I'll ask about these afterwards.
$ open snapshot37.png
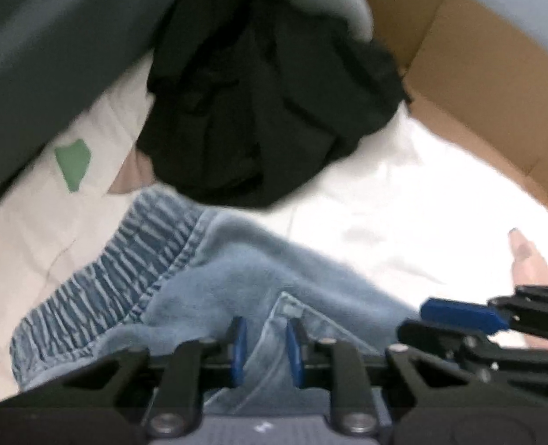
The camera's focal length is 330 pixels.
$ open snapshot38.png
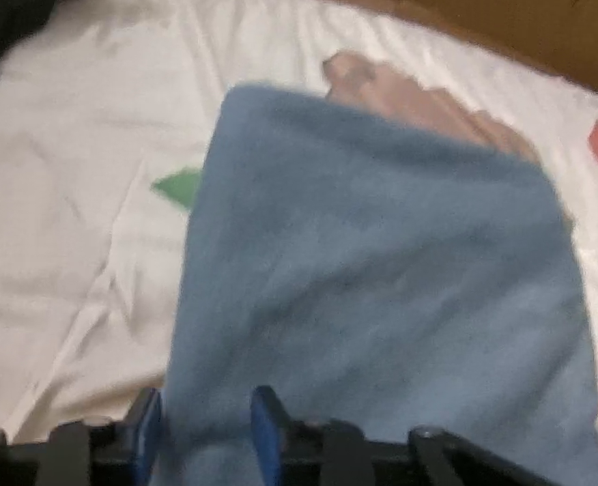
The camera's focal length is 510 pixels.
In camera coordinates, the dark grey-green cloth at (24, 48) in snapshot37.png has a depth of 177 millimeters.
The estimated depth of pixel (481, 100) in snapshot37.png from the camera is 450 millimeters.
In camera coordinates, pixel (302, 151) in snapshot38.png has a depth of 202 millimeters.
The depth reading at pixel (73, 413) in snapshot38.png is 208 millimeters.
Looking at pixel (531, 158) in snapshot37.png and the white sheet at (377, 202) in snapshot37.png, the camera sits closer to the white sheet at (377, 202) in snapshot37.png.
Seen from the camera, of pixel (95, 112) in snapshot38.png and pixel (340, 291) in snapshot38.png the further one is pixel (95, 112) in snapshot38.png.
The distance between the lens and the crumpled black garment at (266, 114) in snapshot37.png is 268 millimeters.
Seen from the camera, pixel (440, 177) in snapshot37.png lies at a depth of 350 millimeters.
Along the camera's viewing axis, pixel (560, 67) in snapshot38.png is 569 millimeters out.
